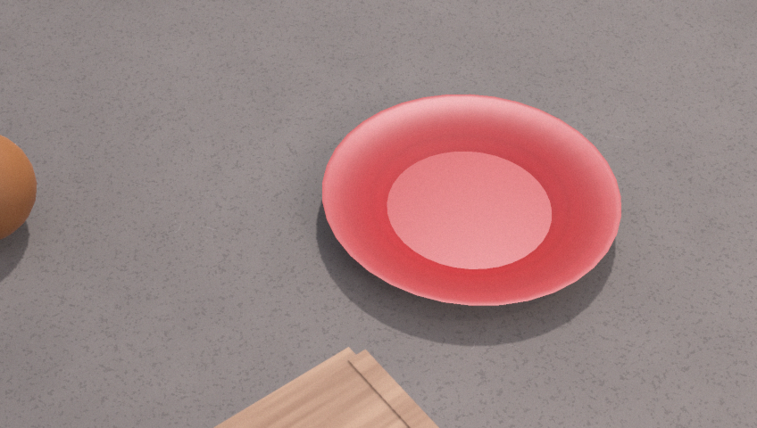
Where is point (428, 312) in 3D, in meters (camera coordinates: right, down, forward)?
(0.024, 0.048, 0.532)

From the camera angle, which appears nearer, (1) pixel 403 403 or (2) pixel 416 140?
(1) pixel 403 403

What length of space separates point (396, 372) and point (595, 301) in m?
0.107

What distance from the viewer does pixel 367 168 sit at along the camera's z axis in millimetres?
585

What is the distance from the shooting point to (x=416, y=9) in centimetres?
70.4

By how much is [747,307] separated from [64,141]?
0.373 m

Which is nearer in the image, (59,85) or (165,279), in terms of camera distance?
(165,279)

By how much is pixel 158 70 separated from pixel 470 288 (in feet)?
0.822

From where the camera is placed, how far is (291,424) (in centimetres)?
26.7

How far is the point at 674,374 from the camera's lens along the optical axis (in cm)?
50.8

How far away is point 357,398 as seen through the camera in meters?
0.273

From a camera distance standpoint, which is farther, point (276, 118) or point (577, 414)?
point (276, 118)

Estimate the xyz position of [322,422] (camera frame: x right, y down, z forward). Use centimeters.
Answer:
(-1.4, 5.1, 26.8)

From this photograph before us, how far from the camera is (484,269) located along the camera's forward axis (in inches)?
21.46

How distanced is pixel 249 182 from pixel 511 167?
0.467 feet

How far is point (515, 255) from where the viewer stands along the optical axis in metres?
0.553

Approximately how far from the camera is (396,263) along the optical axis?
0.537m
